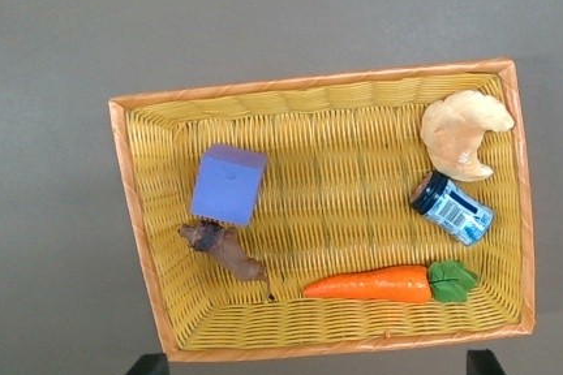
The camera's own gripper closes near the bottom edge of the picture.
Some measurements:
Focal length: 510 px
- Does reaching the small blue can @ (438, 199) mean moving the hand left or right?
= right
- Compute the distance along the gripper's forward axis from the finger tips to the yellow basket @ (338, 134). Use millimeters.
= 394
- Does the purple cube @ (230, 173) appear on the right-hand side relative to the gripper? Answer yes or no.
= No
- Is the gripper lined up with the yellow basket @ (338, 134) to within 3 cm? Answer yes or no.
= No
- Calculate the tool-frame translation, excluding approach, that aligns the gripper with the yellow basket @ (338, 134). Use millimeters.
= left: 2 and up: 58
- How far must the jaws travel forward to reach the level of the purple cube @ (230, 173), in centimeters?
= 33.6
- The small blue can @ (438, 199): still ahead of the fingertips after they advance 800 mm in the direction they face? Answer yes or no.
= No
